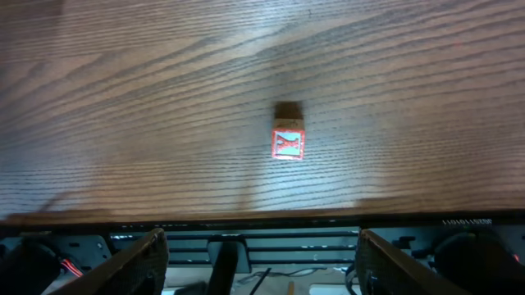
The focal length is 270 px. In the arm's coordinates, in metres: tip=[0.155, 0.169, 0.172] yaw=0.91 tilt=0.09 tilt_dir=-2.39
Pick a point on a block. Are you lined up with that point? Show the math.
Block: at (289, 139)
Where the gripper would land: (277, 107)
Error right in the picture ~ 0.013 m
Error up in the picture ~ -0.022 m
Picture right, in the arm's axes = (cos(yaw), sin(yaw)) = (cos(0.91), sin(0.91)) = (0.614, 0.790)
Picture up, in the arm's axes = (-sin(yaw), cos(yaw)) = (-0.790, 0.614)
Move = error right * picture right + error up * picture up = 0.013 * (0.614, 0.790) + (-0.022) * (-0.790, 0.614) = (0.025, -0.003) m
New position = tip + move = (0.155, 0.169) + (0.025, -0.003) = (0.180, 0.166) m
Length of the move = sqrt(0.025**2 + (-0.003)**2) = 0.025 m
Lined up (within 0.02 m)? 0.025 >= 0.02, so no
